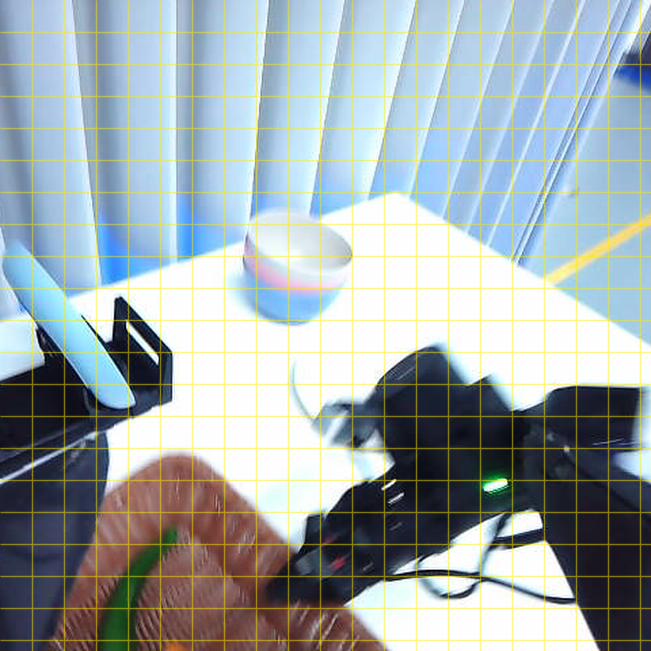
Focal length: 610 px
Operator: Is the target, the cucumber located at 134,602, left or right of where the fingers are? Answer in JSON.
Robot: {"result": "left"}
